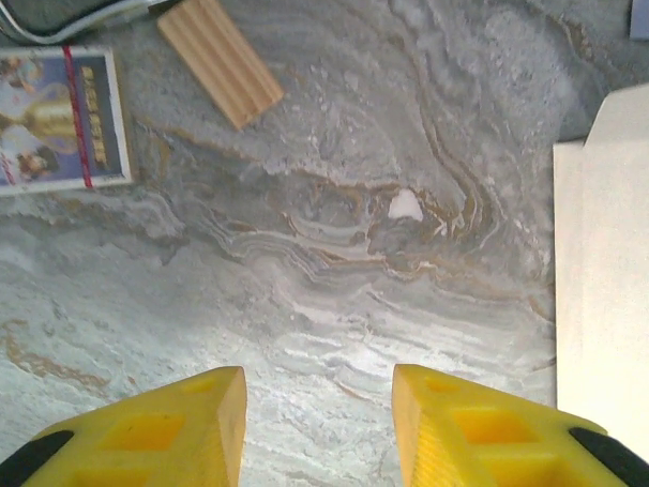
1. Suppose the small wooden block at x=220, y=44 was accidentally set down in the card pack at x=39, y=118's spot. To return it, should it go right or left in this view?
right
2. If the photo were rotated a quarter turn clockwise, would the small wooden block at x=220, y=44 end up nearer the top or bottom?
top
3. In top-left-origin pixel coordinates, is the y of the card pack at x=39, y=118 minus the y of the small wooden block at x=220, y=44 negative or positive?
positive
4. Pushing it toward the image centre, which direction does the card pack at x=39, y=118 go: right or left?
right
